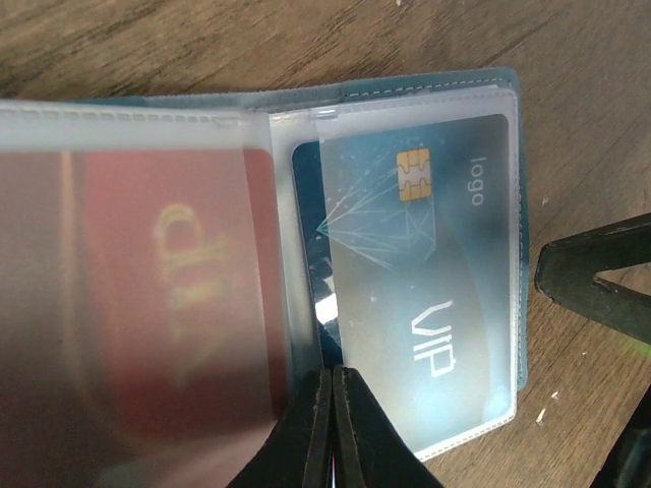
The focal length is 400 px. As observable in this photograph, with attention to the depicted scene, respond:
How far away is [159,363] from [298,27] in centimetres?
7.3

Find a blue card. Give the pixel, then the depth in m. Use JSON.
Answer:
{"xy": [427, 305], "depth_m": 0.098}

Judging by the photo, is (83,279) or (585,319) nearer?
(83,279)

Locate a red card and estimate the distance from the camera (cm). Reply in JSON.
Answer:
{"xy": [173, 285], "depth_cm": 6.3}

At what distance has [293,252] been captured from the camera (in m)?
0.08

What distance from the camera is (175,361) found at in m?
0.07

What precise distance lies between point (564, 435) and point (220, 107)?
0.19 meters

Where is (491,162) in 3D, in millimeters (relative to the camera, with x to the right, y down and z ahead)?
(38, -20, 94)

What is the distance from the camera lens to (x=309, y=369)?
0.09 m

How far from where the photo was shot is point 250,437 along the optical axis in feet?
0.25

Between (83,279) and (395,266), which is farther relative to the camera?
(395,266)

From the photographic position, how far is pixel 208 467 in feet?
0.23

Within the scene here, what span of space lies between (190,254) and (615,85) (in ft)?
0.56

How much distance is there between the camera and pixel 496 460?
0.15m

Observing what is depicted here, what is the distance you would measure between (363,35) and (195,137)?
0.175 ft

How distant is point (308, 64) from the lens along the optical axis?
8.8 centimetres

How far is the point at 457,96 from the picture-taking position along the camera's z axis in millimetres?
88

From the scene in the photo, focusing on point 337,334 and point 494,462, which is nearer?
point 337,334

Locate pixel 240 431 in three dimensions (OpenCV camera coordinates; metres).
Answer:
(-0.017, 0.034, 0.074)
